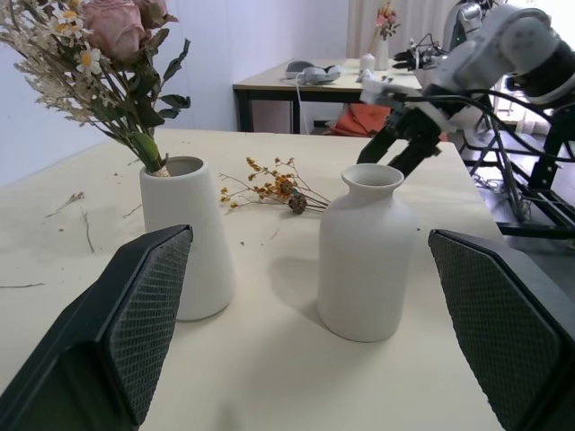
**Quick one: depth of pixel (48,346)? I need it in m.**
Around 0.057 m.

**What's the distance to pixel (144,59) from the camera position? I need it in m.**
Around 0.252 m.

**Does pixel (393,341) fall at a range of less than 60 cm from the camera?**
Yes.

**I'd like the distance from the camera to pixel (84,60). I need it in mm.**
Around 240 mm.

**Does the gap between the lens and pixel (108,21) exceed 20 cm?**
Yes.

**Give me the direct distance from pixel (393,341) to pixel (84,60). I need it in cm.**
Around 31.5 cm.

